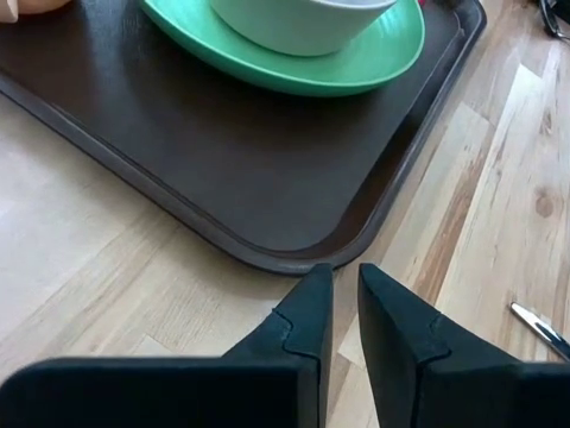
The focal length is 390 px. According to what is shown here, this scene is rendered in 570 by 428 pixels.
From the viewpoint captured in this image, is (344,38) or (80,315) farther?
(344,38)

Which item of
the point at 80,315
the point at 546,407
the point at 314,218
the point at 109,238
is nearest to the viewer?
the point at 546,407

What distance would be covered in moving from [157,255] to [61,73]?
13.1cm

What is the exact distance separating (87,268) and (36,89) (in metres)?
0.114

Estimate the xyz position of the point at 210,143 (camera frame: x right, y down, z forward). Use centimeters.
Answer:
(-4.6, -4.5, 24.8)

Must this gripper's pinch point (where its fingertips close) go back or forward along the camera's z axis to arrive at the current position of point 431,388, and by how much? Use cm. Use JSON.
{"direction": "back", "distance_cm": 5.3}

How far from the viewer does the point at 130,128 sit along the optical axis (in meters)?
0.236

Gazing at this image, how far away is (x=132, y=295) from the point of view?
0.194m

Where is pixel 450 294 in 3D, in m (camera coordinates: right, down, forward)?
(0.111, 0.054, 0.249)

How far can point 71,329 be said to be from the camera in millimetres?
181

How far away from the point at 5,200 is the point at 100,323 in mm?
79

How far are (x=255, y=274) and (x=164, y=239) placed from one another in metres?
0.053

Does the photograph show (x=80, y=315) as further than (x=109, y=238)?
No

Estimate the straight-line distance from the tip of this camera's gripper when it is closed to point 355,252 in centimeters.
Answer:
11.3

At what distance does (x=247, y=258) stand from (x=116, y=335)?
7.0 cm

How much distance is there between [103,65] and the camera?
253mm

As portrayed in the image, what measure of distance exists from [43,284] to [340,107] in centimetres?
22.4

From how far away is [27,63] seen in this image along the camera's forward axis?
23.8 cm

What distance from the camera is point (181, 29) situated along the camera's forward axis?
236 millimetres

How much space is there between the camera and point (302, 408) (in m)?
0.046

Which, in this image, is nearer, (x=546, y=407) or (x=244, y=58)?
(x=546, y=407)

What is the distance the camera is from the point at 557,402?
3.3 centimetres

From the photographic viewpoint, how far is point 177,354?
0.613ft

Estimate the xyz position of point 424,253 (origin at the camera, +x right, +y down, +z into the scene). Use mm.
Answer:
(97, 28, 259)

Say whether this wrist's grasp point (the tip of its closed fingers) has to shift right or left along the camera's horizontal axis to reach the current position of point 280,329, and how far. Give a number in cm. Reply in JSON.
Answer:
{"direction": "left", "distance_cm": 1.9}

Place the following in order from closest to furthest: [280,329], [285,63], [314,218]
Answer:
1. [280,329]
2. [314,218]
3. [285,63]

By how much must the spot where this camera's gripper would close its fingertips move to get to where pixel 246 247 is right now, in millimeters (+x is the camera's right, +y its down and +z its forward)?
(-38, -3, 90)
